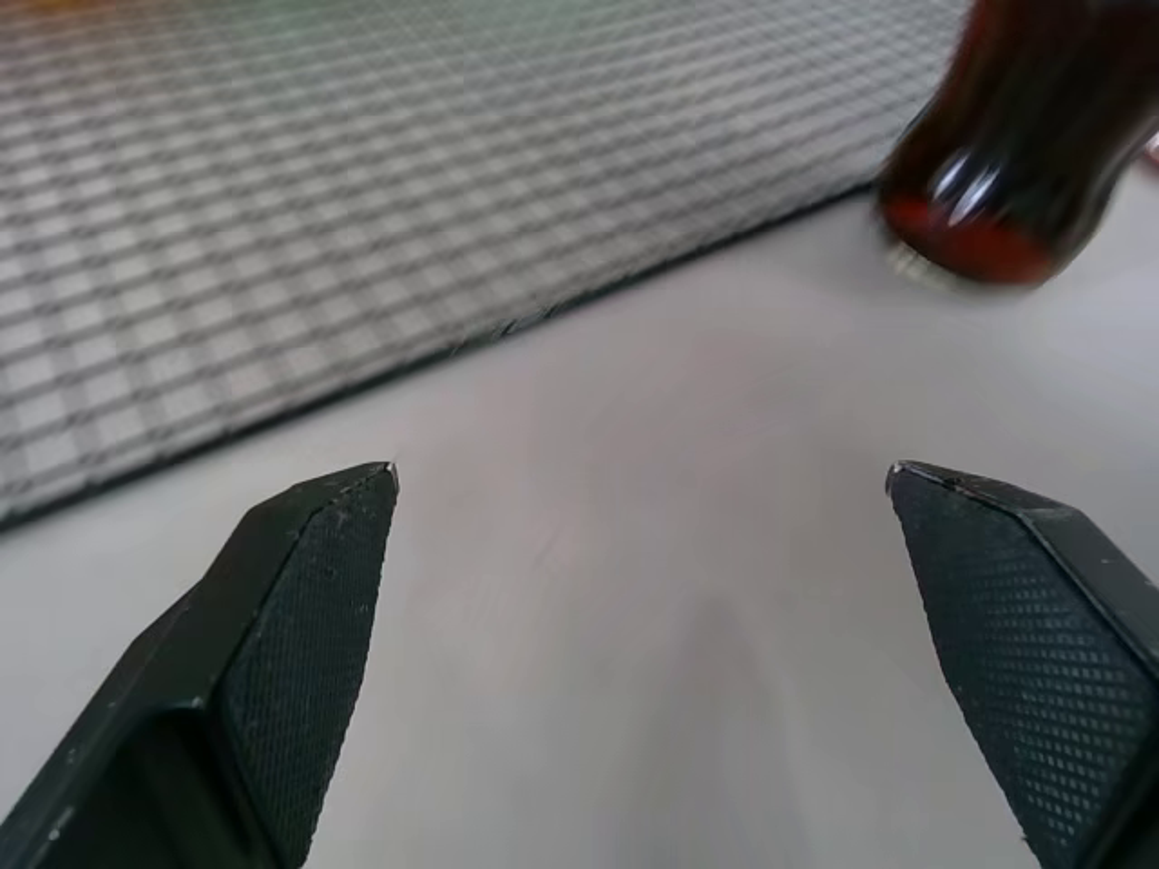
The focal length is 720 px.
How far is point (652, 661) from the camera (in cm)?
12.5
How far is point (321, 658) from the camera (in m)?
0.074
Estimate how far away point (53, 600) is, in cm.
12.1
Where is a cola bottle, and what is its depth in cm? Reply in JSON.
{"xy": [996, 189], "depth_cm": 18.9}
